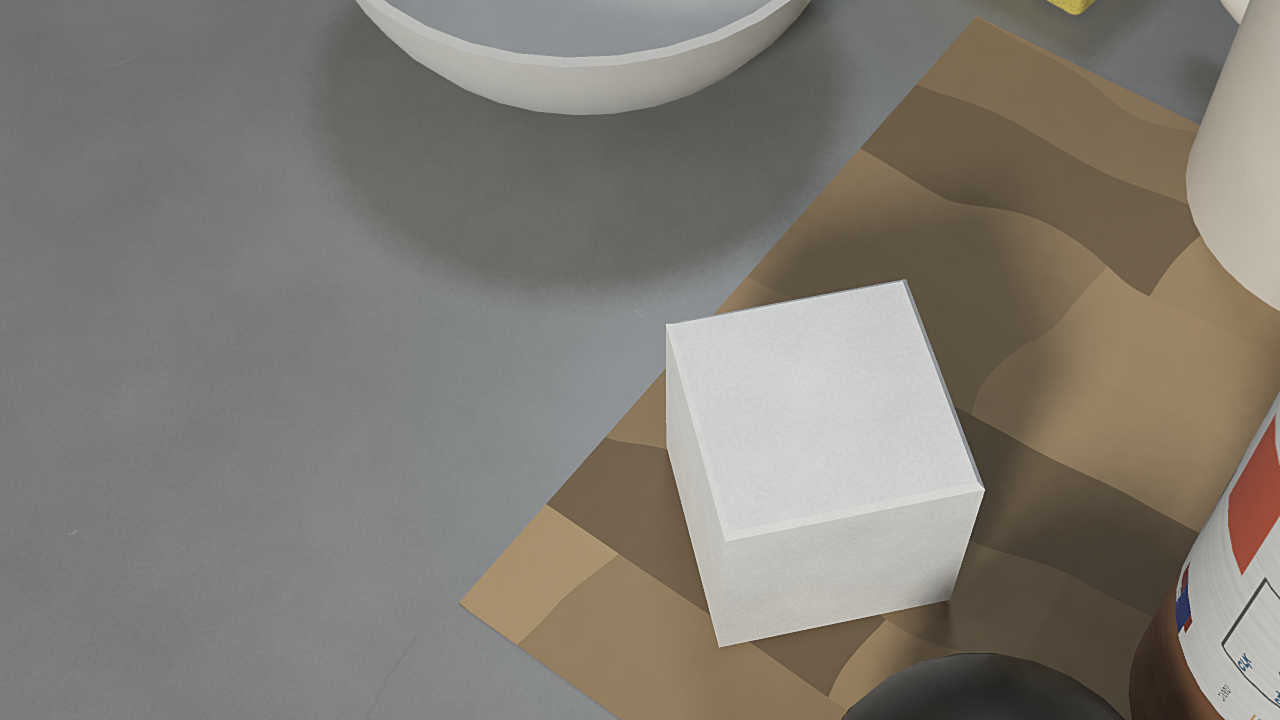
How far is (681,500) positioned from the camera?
1.247 feet

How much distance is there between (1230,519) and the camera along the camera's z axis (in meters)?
0.291

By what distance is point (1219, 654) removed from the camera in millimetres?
302

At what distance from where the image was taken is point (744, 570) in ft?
1.092

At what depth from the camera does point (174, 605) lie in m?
0.371

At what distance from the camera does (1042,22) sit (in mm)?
464

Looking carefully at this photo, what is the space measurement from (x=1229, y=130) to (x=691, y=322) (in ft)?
0.477

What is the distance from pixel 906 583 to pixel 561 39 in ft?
0.611

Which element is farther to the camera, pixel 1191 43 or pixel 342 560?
pixel 1191 43

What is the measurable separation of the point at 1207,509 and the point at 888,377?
0.304ft

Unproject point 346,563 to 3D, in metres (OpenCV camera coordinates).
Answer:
(-0.065, 0.045, 0.376)

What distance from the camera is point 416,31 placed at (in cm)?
39.4

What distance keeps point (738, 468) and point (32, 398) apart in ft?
0.591

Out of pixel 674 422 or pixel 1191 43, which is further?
pixel 1191 43

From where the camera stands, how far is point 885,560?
1.126ft

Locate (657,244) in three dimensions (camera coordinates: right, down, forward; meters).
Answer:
(0.004, -0.029, 0.424)

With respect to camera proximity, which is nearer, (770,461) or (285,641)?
(770,461)

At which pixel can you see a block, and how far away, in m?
(817, 461), 0.329 m
